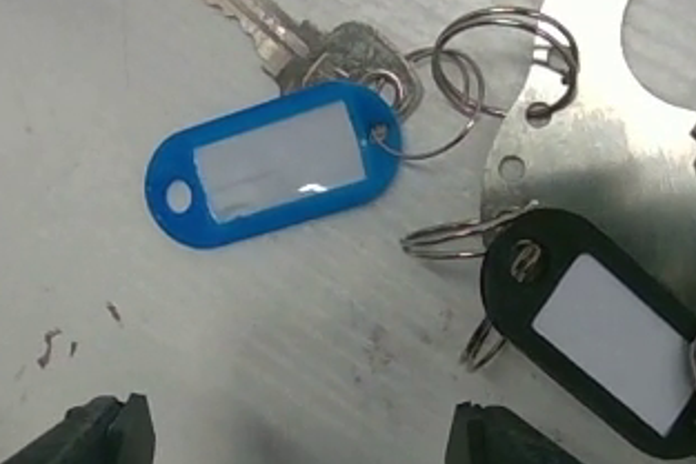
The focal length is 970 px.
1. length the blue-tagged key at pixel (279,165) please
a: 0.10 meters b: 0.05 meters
b
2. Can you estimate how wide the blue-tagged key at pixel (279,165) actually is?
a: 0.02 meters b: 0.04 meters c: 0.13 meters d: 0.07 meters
a
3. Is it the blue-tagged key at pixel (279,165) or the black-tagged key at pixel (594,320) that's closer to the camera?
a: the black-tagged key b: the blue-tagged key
a
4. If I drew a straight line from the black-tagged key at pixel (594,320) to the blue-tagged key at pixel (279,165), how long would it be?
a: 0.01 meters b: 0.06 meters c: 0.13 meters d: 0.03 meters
b
